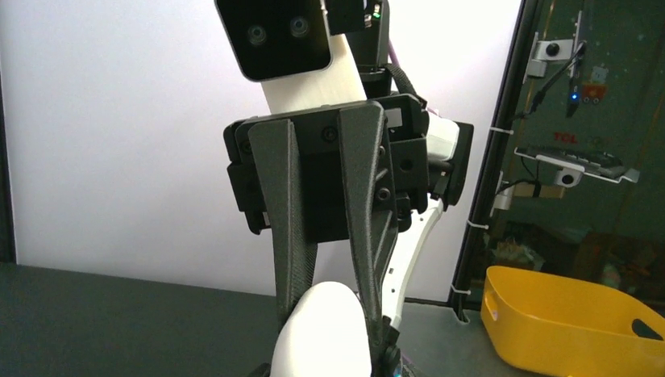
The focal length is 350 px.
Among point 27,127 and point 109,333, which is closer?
point 109,333

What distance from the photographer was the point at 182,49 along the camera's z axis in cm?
67.6

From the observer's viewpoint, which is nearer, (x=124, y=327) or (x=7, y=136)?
(x=124, y=327)

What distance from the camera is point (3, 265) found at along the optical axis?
73.1cm

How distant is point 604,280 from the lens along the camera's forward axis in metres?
2.887

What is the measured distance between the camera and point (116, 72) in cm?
68.6

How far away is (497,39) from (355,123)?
66.2cm

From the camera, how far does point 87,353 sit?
0.532 m

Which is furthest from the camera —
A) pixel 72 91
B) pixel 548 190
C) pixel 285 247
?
pixel 548 190

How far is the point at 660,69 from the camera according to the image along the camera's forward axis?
2335mm

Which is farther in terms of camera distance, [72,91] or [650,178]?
[650,178]

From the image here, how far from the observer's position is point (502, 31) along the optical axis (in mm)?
666

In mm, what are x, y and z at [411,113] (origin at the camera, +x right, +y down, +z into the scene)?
(42, -39, 184)

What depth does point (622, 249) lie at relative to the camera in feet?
9.164

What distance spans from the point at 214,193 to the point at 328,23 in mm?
643

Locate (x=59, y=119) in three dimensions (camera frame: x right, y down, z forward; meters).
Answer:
(-0.551, -0.138, 0.709)

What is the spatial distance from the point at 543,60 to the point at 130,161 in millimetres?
845

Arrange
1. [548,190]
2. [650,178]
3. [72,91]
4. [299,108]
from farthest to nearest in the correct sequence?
1. [650,178]
2. [548,190]
3. [72,91]
4. [299,108]

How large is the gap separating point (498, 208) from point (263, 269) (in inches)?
20.56

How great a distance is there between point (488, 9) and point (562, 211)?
264.6 cm

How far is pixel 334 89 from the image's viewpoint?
0.172 meters

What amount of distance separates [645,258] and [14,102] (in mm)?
3902

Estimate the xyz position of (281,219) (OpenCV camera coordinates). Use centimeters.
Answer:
(-2.0, 1.2, 13.7)
